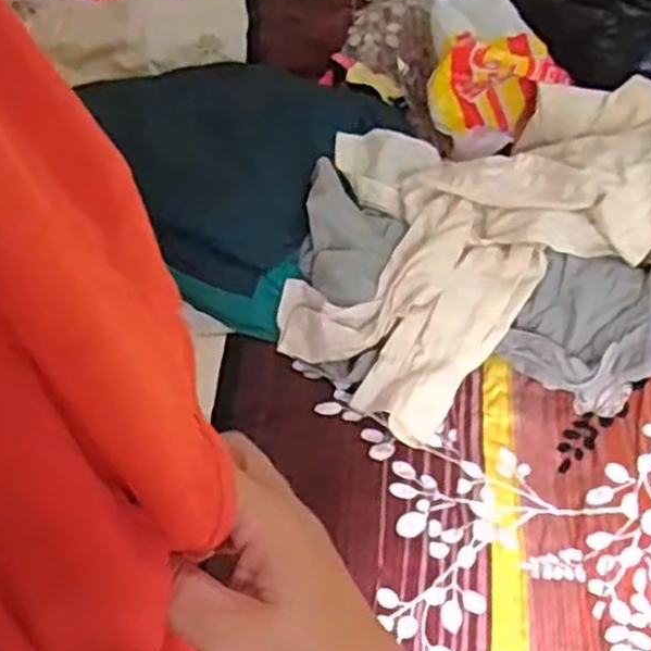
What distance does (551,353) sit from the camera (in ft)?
3.04

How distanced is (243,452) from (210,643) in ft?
0.29

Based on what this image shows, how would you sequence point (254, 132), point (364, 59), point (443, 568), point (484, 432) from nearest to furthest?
point (443, 568)
point (484, 432)
point (254, 132)
point (364, 59)

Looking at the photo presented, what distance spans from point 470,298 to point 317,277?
7.08 inches

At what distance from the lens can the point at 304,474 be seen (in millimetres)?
882

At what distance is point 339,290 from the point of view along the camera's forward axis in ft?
3.21

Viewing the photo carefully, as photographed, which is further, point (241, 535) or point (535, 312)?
point (535, 312)

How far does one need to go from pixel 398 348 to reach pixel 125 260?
0.70m

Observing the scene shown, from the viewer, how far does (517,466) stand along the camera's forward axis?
2.966 feet

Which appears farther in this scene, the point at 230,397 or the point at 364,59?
the point at 364,59

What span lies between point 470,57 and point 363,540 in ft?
2.13

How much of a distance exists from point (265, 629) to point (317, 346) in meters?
0.68

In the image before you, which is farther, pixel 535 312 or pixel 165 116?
pixel 165 116

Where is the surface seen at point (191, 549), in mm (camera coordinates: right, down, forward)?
(-49, 82, 300)

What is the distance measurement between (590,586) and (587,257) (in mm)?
378

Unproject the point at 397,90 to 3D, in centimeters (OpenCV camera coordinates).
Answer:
(10.6, -34.6, 124.2)

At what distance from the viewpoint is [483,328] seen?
38.44 inches

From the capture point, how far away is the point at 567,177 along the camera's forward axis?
1.00m

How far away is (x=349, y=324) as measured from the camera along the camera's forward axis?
0.97 m

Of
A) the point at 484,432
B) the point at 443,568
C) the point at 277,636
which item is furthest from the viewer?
the point at 484,432

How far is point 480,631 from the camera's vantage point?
2.573 feet

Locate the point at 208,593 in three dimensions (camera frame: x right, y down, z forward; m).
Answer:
(-0.044, 0.100, 0.307)

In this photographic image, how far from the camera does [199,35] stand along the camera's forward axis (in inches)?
51.03
